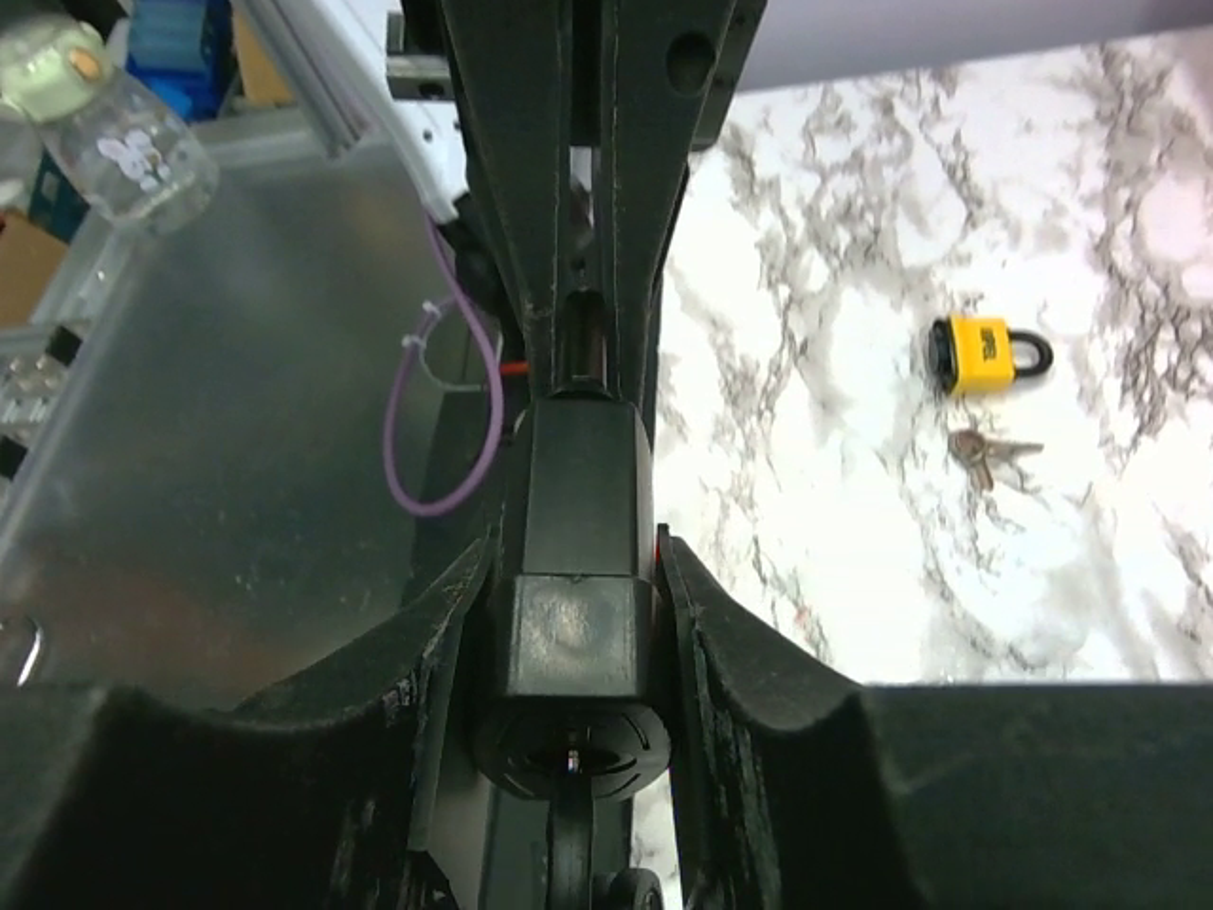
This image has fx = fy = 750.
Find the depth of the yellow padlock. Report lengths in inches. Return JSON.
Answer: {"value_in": 17.7}
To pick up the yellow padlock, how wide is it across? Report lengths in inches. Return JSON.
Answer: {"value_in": 1.8}
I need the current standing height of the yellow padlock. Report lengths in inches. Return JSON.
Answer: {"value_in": 1.2}
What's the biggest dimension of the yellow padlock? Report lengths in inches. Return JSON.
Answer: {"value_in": 2.8}
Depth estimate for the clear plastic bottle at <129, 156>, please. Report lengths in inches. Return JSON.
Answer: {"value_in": 26.4}
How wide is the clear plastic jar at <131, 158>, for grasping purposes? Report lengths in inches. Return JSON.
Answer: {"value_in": 4.5}
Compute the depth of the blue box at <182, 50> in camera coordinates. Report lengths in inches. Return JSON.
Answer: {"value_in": 73.8}
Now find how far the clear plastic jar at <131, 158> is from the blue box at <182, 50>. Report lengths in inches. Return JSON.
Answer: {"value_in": 61.8}
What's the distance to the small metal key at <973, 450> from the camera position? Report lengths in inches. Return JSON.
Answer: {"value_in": 17.7}
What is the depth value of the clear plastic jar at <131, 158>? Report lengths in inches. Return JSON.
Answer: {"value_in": 26.5}
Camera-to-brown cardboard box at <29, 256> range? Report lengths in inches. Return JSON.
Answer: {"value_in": 66.1}
